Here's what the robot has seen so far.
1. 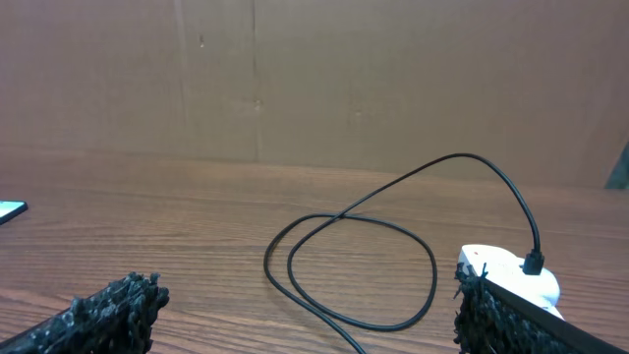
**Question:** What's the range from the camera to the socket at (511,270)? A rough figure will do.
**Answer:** Approximately 291 mm.

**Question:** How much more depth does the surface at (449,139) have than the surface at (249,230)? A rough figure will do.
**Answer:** Approximately 144 mm.

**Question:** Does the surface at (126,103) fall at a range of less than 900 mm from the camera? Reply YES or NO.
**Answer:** YES.

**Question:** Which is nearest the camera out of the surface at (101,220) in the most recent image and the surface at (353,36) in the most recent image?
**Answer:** The surface at (101,220) in the most recent image.

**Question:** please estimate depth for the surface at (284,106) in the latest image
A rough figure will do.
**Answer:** Approximately 601 mm.

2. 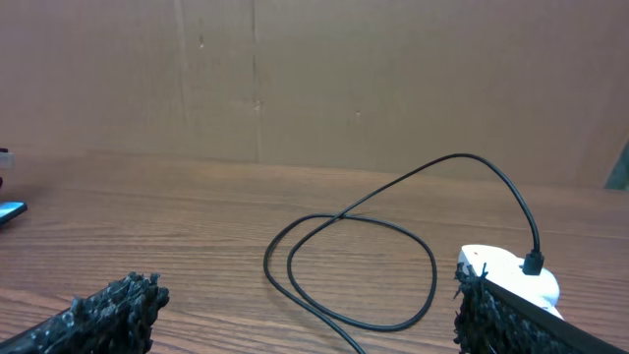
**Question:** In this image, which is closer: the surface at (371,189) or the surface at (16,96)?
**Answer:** The surface at (371,189).

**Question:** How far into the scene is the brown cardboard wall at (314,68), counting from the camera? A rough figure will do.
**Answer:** Approximately 567 mm.

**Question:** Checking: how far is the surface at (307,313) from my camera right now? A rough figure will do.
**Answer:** Approximately 316 mm.

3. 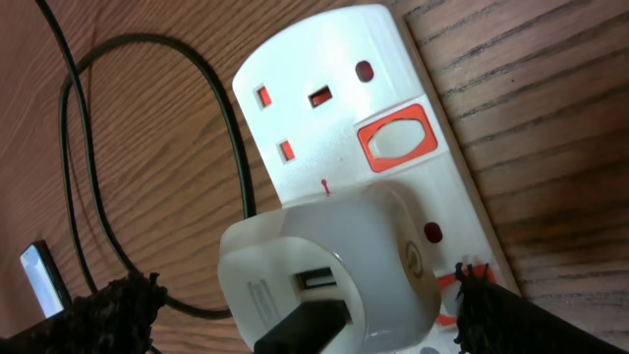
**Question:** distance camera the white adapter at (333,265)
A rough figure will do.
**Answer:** Approximately 79 mm.

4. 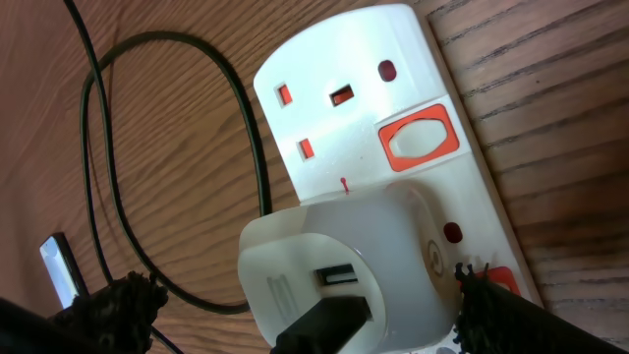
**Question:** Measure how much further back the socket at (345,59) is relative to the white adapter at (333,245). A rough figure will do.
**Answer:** Approximately 23 mm.

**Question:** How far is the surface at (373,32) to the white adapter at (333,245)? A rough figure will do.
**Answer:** Approximately 66 mm.

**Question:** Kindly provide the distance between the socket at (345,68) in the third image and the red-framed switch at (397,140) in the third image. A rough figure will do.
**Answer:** Approximately 28 mm.

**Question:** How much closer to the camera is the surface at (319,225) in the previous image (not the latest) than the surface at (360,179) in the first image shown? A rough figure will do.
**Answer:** 506 mm.

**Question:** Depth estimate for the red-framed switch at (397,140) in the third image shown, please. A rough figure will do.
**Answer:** Approximately 99 mm.

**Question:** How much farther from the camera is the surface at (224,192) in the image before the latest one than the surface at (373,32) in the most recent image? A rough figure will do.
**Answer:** 81 mm.

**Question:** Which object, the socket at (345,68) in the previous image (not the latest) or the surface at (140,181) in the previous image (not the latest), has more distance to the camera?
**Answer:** The surface at (140,181) in the previous image (not the latest).

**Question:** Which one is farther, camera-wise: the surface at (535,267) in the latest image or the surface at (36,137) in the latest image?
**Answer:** The surface at (36,137) in the latest image.

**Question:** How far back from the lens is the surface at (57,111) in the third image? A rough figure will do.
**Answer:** Approximately 264 mm.

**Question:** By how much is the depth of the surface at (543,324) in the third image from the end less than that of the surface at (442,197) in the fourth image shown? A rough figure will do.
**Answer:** 34 mm.

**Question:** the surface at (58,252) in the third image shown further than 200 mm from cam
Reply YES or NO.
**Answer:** YES.

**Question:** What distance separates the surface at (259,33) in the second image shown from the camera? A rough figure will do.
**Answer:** Approximately 556 mm.

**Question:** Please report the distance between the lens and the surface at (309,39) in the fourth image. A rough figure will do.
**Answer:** Approximately 110 mm.

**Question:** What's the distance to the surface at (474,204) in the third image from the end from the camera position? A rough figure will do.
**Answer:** Approximately 518 mm.

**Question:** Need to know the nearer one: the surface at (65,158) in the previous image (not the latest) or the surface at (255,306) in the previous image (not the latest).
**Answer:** The surface at (255,306) in the previous image (not the latest).

